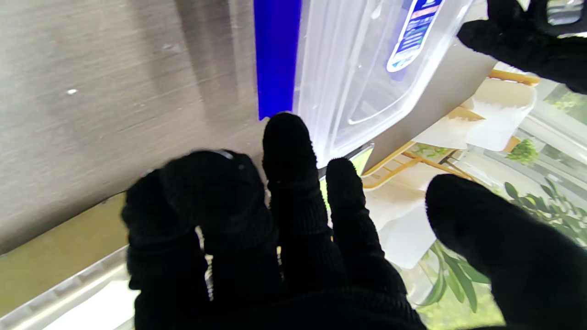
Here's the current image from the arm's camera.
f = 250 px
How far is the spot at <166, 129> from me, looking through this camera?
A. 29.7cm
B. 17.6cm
B.

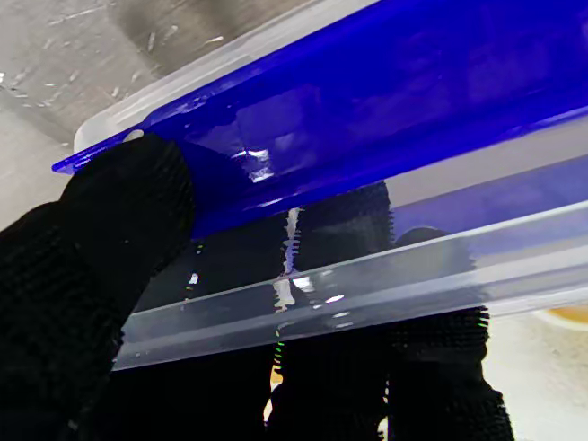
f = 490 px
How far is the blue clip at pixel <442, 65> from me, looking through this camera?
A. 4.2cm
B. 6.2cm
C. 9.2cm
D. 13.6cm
C.

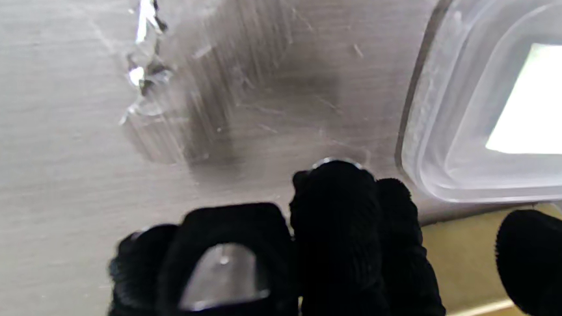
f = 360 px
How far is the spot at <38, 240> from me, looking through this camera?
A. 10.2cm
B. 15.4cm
B.

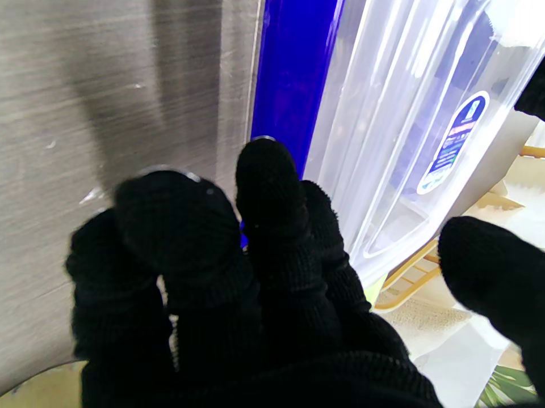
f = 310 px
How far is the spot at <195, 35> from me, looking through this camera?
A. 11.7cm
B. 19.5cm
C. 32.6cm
A.

